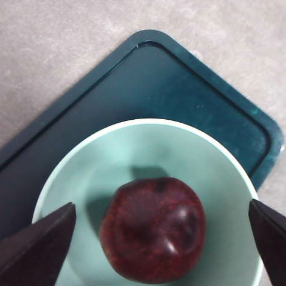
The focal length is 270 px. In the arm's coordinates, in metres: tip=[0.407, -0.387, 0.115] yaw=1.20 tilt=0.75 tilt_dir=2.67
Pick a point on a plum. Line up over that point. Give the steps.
Plum: pixel (153, 230)
Where the gripper would land: (162, 213)
Offset right in the picture: about -0.004 m
Offset up in the picture: about -0.008 m
Picture right, in the arm's axes = (cos(yaw), sin(yaw)) = (cos(1.20), sin(1.20)) = (0.362, 0.932)
Picture up, in the arm's axes = (-sin(yaw), cos(yaw)) = (-0.932, 0.362)
Move = offset right * picture right + offset up * picture up = -0.004 * (0.362, 0.932) + (-0.008) * (-0.932, 0.362) = (0.006, -0.007) m
Goal = tip + move = (0.407, -0.387) + (0.006, -0.007) = (0.413, -0.394) m
Length of the move = sqrt(0.006^2 + (-0.007)^2) = 0.009 m
Lined up to begin with (within 0.02 m)? 0.009 < 0.02, so yes
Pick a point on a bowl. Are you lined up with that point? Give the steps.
Bowl: pixel (147, 143)
Where the gripper would land: (162, 213)
Offset right in the picture: about -0.008 m
Offset up in the picture: about 0.050 m
Picture right, in the arm's axes = (cos(yaw), sin(yaw)) = (cos(1.20), sin(1.20)) = (0.362, 0.932)
Picture up, in the arm's axes = (-sin(yaw), cos(yaw)) = (-0.932, 0.362)
Move = offset right * picture right + offset up * picture up = -0.008 * (0.362, 0.932) + 0.050 * (-0.932, 0.362) = (-0.049, 0.011) m
Goal = tip + move = (0.407, -0.387) + (-0.049, 0.011) = (0.358, -0.376) m
Length of the move = sqrt((-0.049)^2 + 0.011^2) = 0.050 m
Lined up (within 0.02 m)? 0.050 >= 0.02, so no
